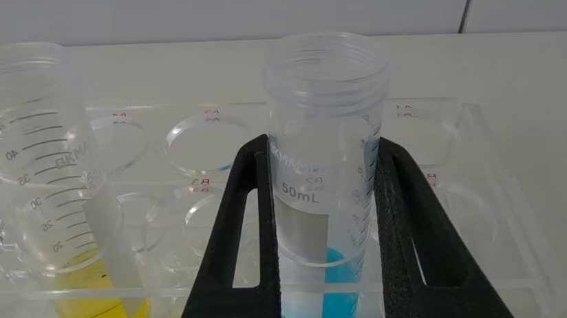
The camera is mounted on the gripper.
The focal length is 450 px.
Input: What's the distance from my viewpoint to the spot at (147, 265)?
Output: 208 mm
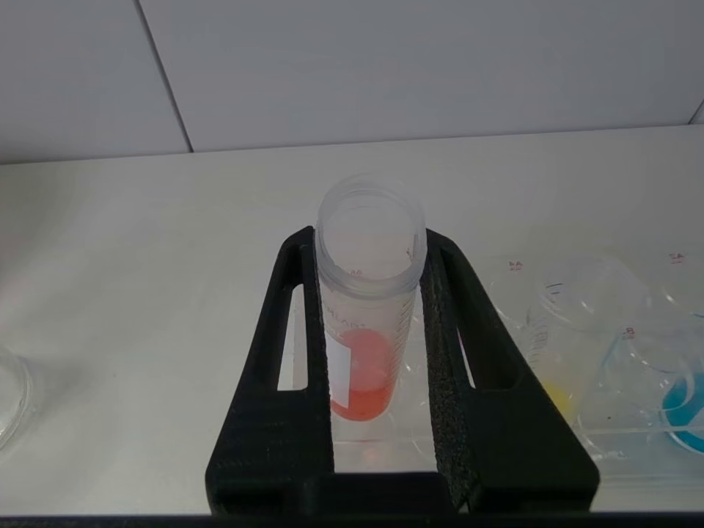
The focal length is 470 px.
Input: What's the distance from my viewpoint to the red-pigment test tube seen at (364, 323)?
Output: 125 mm
